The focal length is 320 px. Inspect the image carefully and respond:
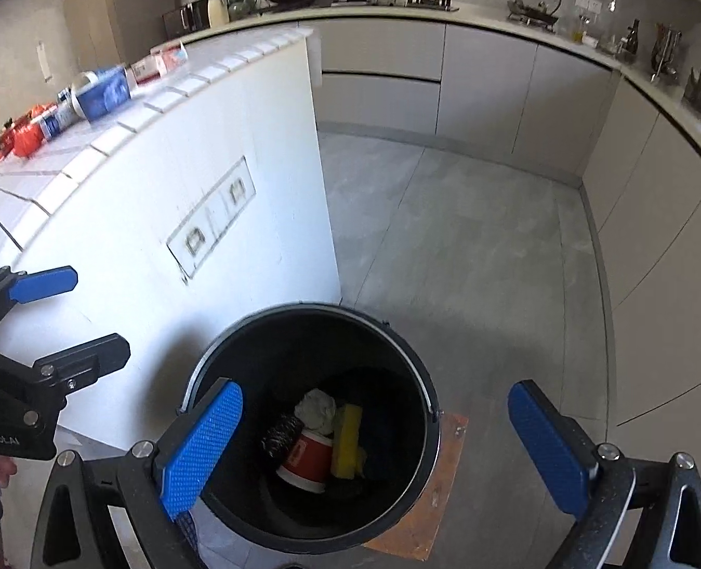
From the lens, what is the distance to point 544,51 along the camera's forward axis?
3.060 feet

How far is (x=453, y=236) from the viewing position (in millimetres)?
1238

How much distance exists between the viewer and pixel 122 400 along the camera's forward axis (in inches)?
11.81

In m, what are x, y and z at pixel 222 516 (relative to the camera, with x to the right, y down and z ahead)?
(-0.110, 0.188, 0.195)

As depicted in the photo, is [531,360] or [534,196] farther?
[534,196]

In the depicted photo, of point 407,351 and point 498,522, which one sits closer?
point 407,351

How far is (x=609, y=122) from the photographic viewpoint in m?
0.976

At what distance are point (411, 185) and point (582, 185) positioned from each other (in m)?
0.977

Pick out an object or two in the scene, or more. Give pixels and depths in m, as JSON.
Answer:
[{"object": "scrubber", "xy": [280, 433], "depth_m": 0.410}, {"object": "white wad", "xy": [315, 409], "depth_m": 0.446}, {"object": "red cup", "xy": [306, 459], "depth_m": 0.379}, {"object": "sponge", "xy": [348, 438], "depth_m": 0.357}]

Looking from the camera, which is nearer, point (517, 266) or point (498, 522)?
point (498, 522)

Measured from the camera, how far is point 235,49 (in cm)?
34.5

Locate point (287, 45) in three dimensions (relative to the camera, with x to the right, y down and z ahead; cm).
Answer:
(-10.5, -36.9, 38.7)

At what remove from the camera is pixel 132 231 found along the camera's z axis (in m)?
0.280

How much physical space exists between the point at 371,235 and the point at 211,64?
998 millimetres

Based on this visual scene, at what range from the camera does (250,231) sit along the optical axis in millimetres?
510

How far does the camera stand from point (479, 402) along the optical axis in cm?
84.6

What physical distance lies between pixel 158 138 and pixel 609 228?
1.473 metres

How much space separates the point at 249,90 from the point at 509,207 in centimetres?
131.2
